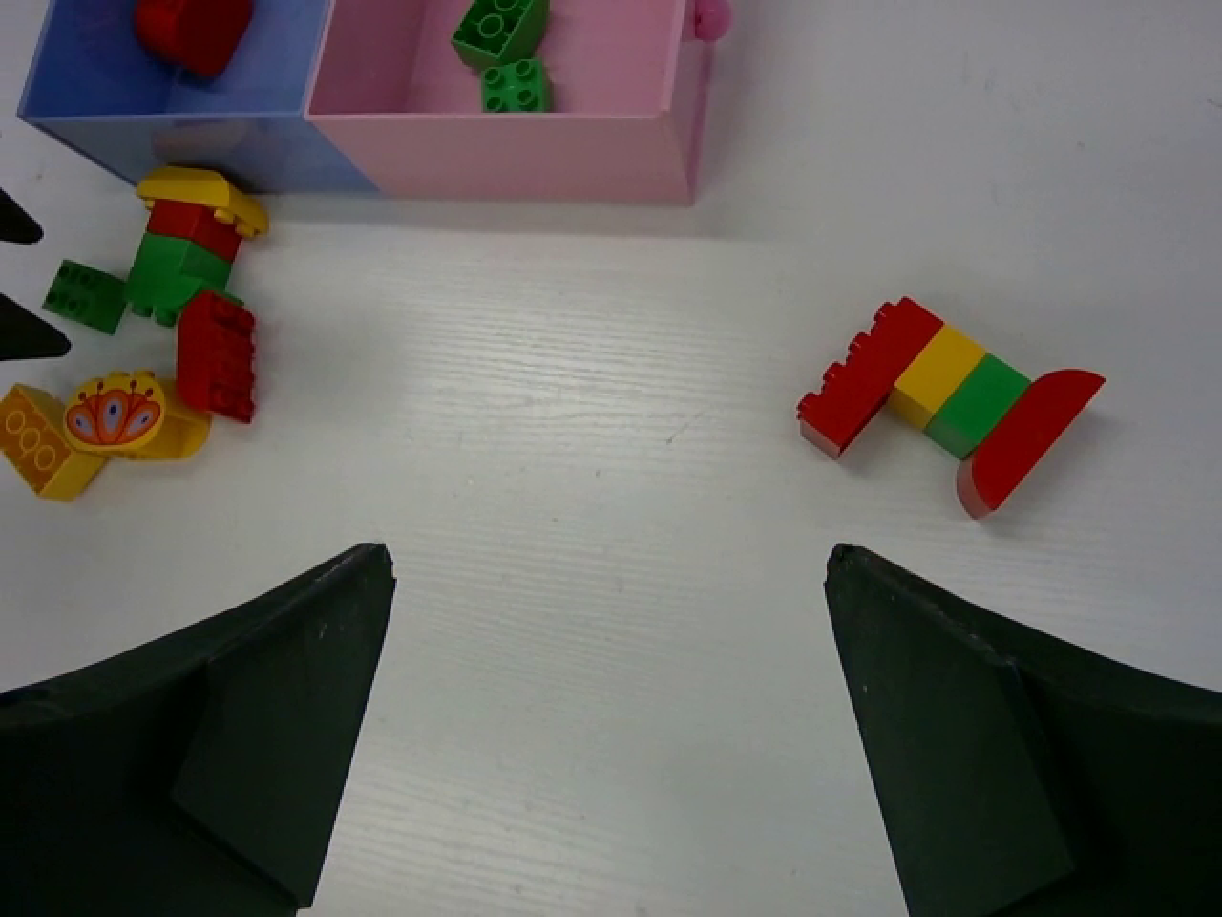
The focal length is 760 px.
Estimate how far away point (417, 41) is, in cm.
40.4
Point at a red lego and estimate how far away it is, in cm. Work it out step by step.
Position in the image: (214, 325)
Edge pixels: (214, 411), (217, 294)
Apparent size = sqrt((217 - 214)^2 + (411 - 294)^2) = 117 px
Physical size: about 6.0 cm
Depth = focal length * physical size / apparent size = 760 * 6.0 / 117 = 39.0 cm
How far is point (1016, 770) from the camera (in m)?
0.079
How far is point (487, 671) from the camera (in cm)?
33.5
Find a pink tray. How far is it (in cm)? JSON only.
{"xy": [608, 96], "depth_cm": 37.4}
